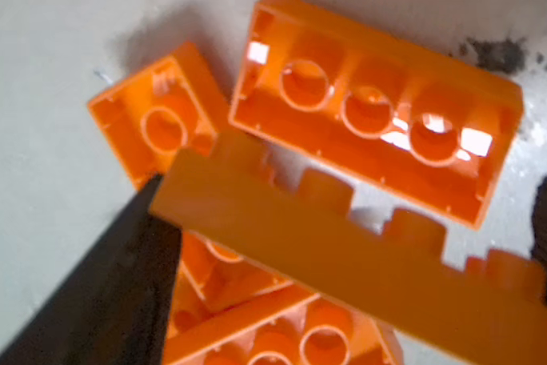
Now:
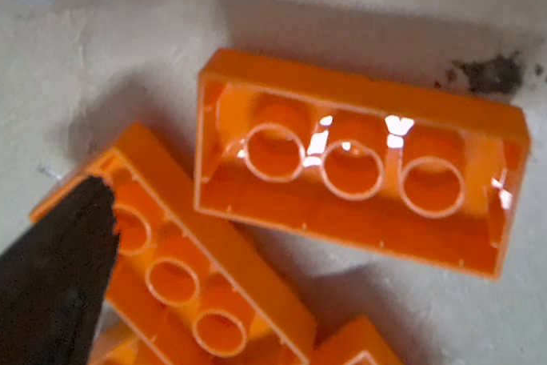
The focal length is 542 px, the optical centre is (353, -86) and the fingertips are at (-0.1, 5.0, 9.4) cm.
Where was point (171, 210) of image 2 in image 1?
[208, 118]
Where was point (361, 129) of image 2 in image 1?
[381, 79]
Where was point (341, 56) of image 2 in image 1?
[372, 16]
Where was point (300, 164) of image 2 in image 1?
[324, 99]
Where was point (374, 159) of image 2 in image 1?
[387, 107]
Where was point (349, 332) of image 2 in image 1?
[340, 252]
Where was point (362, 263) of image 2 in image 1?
[363, 193]
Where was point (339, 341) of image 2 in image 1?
[331, 257]
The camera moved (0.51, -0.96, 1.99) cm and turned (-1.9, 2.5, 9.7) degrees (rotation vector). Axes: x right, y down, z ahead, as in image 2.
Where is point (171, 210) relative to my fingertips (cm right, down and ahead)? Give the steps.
Match in image 1: (208, 118)
Lens distortion: small
With the camera's turn undone = (208, 118) rotated by (1.9, -2.5, -9.7) degrees = (220, 123)
Disparity in y = 123 − 210 = -87 px
Pixels from centre = 123 − (-86) = 209 px
Depth = (focal length × move down − pixels from centre × move ahead) ÷ disparity = (542 × (-0.96) − 209 × 1.99) ÷ (-87) = (-520.32 − 415.91) ÷ (-87) = -936.23 ÷ (-87) = 10.8 cm
Right of the camera ≈ -3.6 cm
Down from the camera ≈ 5.5 cm
From the fingertips = (right, down, depth) − fingertips = (-3.6, 5.5, 10.8) − (-0.1, 5.0, 9.4) = (-3.5, 0.5, 1.4) cm
Would closing now pinch that exact spot? maybe
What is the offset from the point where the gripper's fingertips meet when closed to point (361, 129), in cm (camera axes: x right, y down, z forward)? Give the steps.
Match in image 1: (381, 79)
Lens distortion: small
With the camera's turn undone = (381, 79) rotated by (1.9, -2.5, -9.7) degrees = (383, 54)
Disparity in y = 54 − 129 = -75 px
Pixels from centre = 54 − (-86) = 140 px
Depth = (focal length × move down − pixels from centre × move ahead) ÷ disparity = (542 × (-0.96) − 140 × 1.99) ÷ (-75) = (-520.32 − 278.6) ÷ (-75) = -798.92 ÷ (-75) = 10.7 cm
Right of the camera ≈ 0.2 cm
Down from the camera ≈ 4.0 cm
From the fingertips = (right, down, depth) − fingertips = (0.2, 4.0, 10.7) − (-0.1, 5.0, 9.4) = (0.3, -1.0, 1.3) cm
Would closing now pinch that exact spot? no
